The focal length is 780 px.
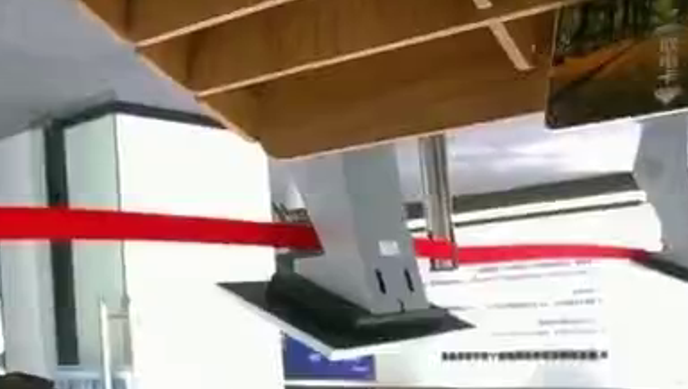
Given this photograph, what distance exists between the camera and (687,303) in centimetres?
708.7

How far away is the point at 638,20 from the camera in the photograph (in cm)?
17.5

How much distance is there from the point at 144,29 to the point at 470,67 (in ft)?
0.31

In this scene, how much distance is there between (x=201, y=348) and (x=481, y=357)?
522.6cm

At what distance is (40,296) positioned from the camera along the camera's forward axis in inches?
147.74

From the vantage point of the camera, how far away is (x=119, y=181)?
3.44m

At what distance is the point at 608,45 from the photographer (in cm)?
17.6

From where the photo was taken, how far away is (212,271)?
3.77 meters

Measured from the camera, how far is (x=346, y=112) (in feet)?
0.82

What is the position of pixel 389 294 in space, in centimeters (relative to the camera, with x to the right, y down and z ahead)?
(8.7, 19.1, 145.7)

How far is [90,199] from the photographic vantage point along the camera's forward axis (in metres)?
3.58

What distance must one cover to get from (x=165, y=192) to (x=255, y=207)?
0.65m

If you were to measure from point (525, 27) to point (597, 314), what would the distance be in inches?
307.35

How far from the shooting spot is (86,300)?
3.52m

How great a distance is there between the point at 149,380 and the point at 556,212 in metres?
5.30

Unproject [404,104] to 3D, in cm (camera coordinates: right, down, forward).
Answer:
(1.8, -2.7, 23.9)

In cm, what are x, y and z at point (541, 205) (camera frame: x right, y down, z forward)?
(198.0, 11.6, 772.4)
